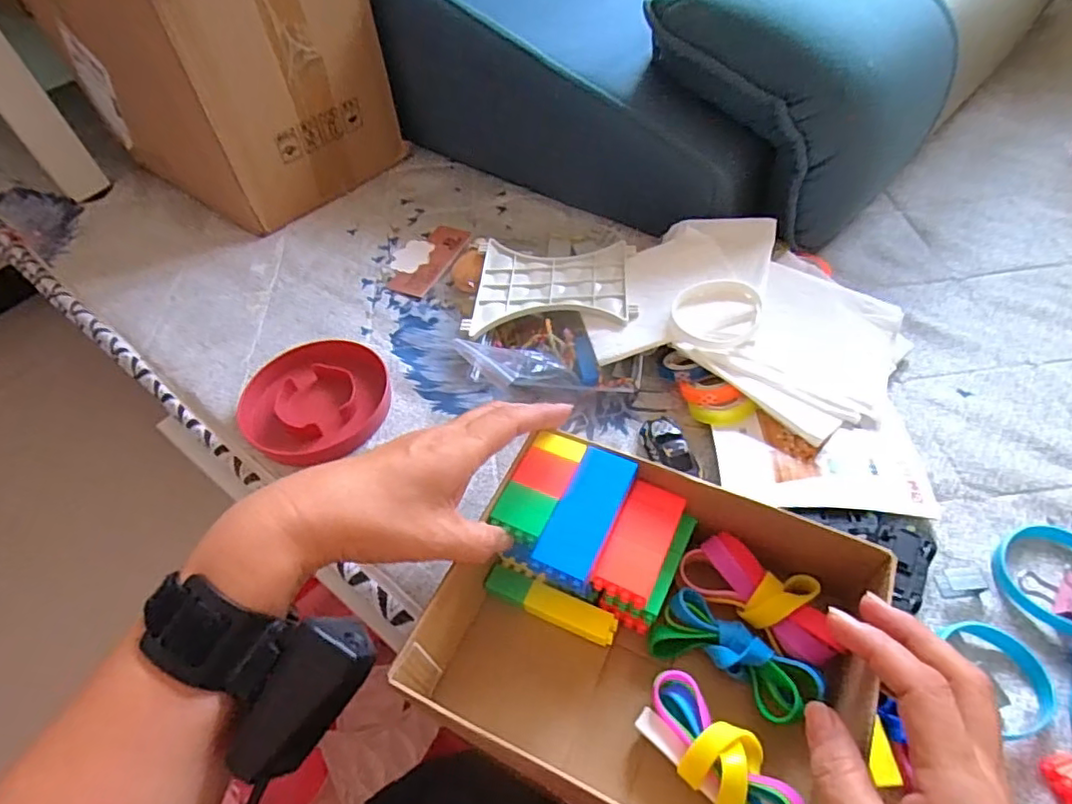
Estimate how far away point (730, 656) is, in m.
0.32
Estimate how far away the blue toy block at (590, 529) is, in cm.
33.9
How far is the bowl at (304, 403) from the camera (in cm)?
49.9
